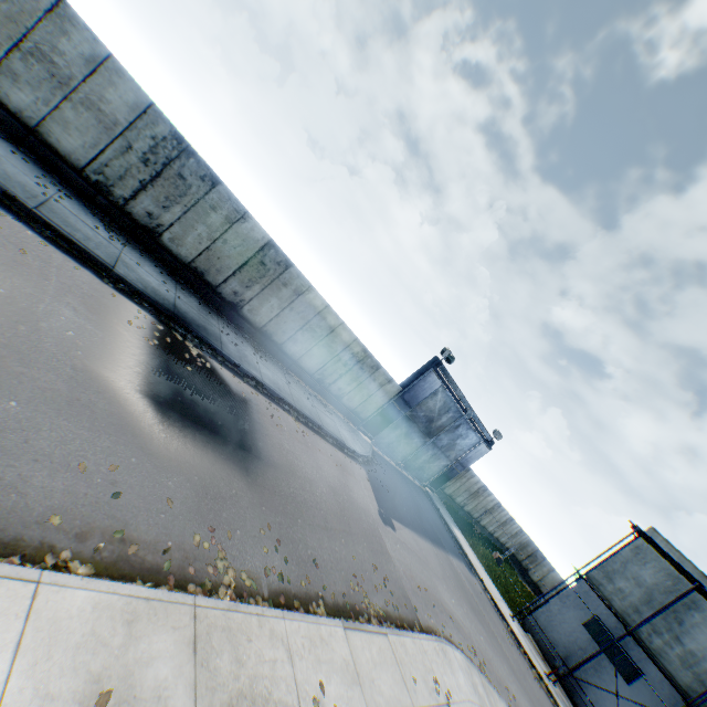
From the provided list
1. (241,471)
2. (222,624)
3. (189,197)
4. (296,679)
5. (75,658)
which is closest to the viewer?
(75,658)

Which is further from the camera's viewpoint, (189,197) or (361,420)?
(361,420)

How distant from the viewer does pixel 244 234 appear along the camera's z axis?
1258 cm

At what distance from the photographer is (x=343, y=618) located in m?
7.60

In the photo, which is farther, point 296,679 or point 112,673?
point 296,679

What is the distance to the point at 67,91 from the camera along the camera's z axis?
30.1 ft

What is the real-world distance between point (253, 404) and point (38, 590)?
7.71 metres

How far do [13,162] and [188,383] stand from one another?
673 centimetres

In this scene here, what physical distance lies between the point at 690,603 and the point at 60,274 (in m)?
31.3

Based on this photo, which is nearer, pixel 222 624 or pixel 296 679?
pixel 222 624

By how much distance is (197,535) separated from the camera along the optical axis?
583cm

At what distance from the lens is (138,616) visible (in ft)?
13.4

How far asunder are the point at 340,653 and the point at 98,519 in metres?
4.90

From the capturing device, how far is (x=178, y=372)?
8.73 metres

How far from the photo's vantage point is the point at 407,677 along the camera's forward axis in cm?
773

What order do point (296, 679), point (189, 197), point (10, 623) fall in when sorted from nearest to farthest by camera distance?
point (10, 623), point (296, 679), point (189, 197)

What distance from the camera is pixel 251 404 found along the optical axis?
11.0 m

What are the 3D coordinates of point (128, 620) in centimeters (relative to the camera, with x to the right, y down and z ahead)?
(-252, 299, 396)

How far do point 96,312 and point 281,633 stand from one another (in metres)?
7.21

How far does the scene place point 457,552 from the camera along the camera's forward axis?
21375mm

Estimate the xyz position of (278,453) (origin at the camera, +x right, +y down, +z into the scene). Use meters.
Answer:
(-2.18, 2.93, 10.34)

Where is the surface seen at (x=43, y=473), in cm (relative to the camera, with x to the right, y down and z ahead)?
(-392, 152, 447)

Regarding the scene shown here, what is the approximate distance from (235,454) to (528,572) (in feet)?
155
